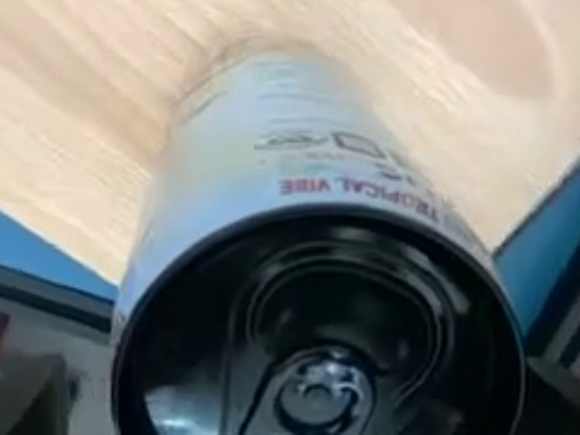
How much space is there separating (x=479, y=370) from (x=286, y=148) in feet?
0.140

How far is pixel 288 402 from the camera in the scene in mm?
96

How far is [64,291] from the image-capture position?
0.960ft

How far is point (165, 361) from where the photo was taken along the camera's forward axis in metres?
0.097

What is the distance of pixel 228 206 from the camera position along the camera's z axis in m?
0.099

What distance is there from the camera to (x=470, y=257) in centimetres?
9.4

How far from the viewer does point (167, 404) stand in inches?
3.87

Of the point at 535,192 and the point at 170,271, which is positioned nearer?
the point at 170,271

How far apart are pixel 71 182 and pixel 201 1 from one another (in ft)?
0.227

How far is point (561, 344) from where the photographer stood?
307mm

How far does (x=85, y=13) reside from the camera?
0.228 m

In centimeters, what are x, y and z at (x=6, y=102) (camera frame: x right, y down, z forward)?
(-8.7, -3.5, 23.4)

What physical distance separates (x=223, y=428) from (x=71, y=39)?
0.165 meters

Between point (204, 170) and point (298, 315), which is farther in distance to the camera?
point (204, 170)

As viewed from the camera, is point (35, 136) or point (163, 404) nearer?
point (163, 404)

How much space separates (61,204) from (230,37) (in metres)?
0.075

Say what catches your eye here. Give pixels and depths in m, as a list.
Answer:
- upright can (315, 235): 0.096 m

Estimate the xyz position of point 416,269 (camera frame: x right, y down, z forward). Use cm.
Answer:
(1.5, 0.6, 9.7)
